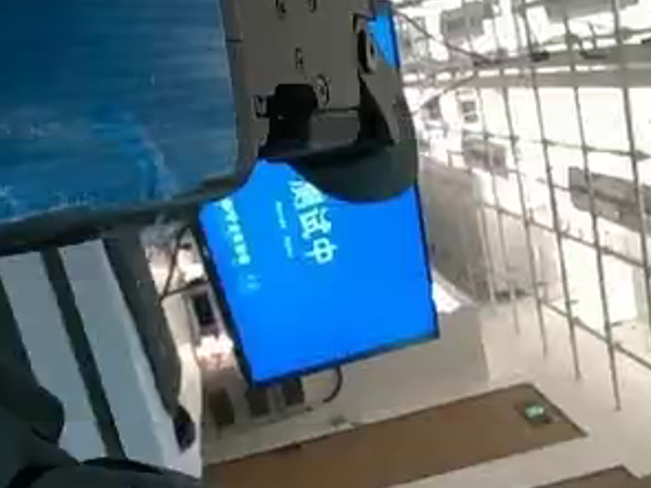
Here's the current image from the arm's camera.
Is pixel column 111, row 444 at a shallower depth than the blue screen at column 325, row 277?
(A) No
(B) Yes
B
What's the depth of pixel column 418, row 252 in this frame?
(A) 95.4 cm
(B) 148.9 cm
B
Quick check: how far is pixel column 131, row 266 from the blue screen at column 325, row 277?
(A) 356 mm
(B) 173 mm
A
